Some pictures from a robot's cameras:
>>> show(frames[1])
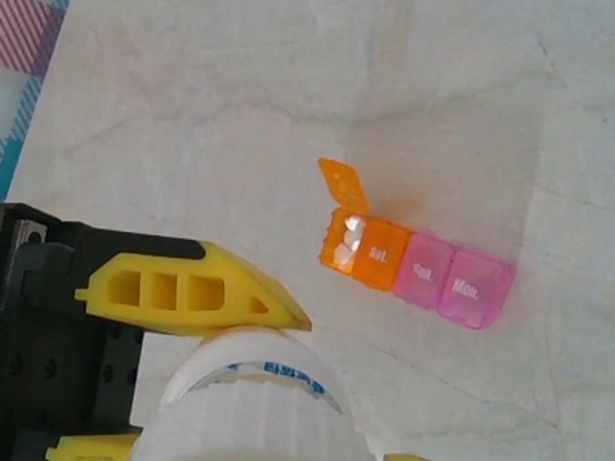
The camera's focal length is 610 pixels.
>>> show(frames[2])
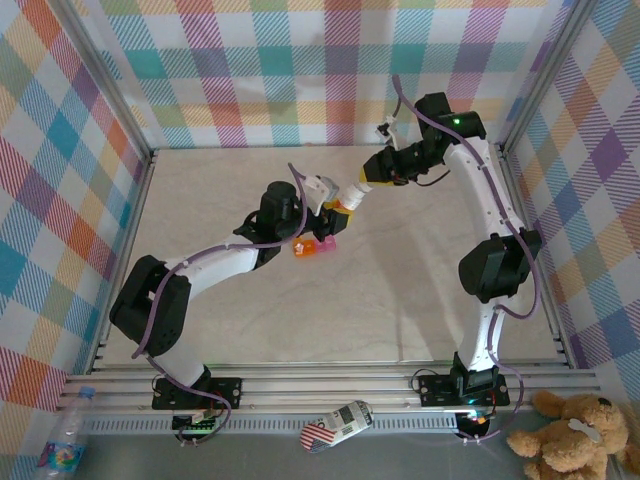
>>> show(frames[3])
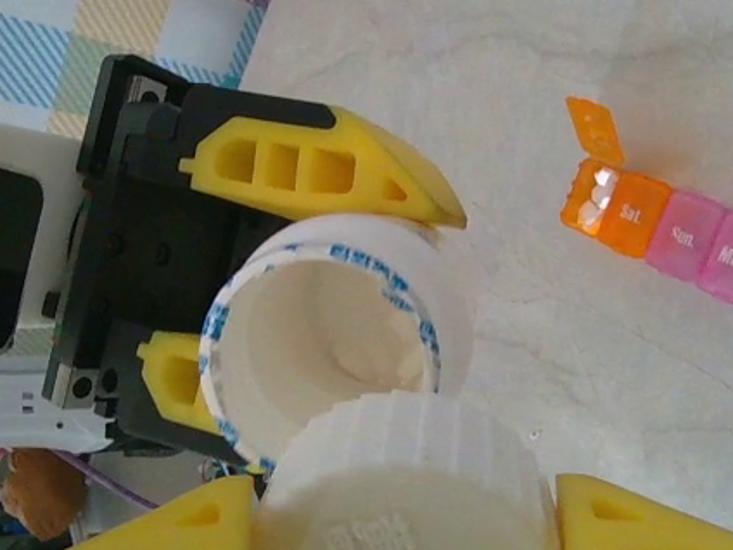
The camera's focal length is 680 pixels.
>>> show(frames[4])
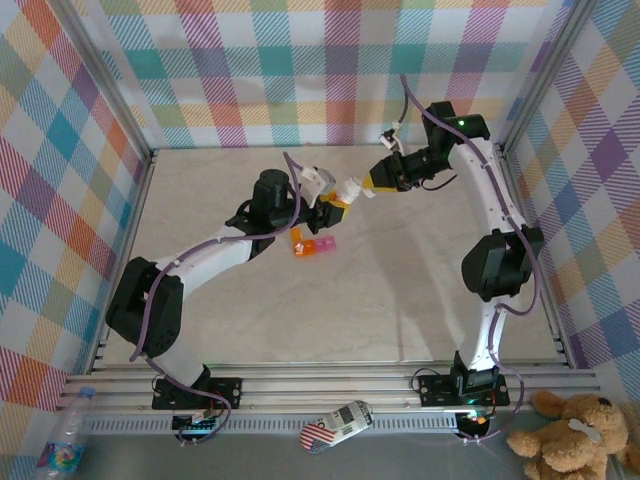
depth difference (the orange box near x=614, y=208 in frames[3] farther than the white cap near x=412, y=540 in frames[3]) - 26.5 cm
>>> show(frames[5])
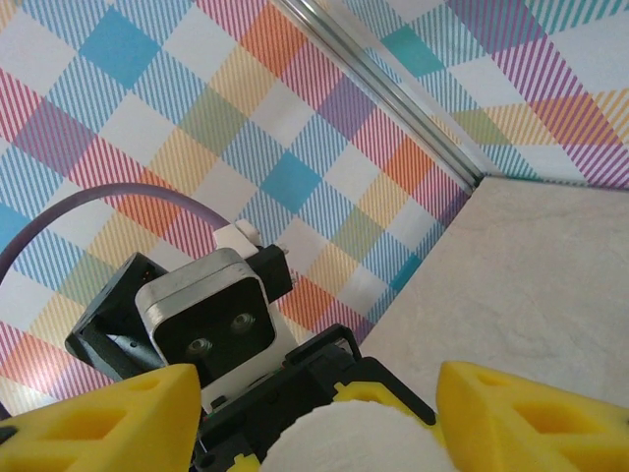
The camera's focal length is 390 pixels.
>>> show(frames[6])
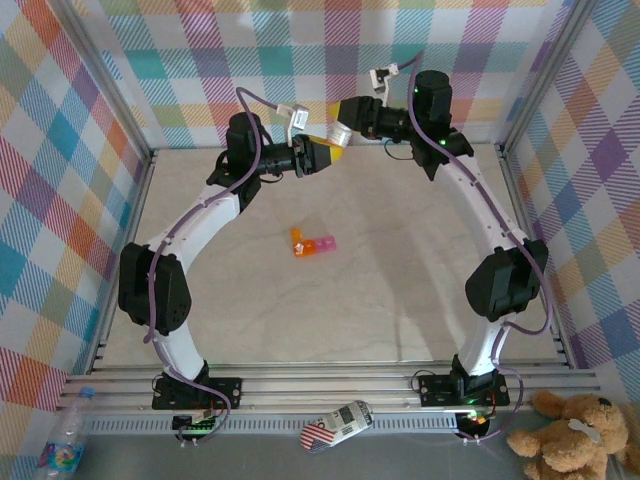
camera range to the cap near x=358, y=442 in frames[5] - 7.7 cm
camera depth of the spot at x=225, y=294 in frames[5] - 13.5 cm
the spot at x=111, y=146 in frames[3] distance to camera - 18.6 cm
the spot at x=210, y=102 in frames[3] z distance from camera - 16.7 cm
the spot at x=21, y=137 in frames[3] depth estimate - 16.7 cm
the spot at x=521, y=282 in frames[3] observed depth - 41.9 cm
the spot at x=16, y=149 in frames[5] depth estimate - 59.2 cm
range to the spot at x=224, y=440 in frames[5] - 15.4 cm
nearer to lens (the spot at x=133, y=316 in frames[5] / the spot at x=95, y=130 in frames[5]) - the spot at x=133, y=316 in frames[5]
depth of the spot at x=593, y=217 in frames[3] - 35.7 cm
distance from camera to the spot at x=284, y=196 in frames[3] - 16.2 cm
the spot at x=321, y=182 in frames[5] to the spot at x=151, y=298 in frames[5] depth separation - 60.6 cm
